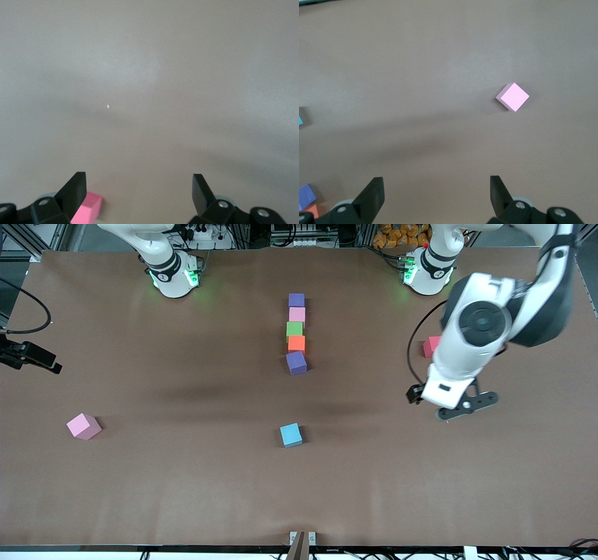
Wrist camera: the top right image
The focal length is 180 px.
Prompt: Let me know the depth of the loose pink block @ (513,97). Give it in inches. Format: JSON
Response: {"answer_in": 20.2}

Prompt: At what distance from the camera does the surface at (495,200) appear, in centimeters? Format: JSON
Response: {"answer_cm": 13.3}

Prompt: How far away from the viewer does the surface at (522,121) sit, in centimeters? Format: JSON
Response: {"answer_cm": 58.1}

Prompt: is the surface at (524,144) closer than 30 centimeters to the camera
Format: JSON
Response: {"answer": false}

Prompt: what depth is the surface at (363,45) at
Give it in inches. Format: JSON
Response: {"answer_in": 22.5}

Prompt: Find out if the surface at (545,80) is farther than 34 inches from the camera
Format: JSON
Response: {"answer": false}

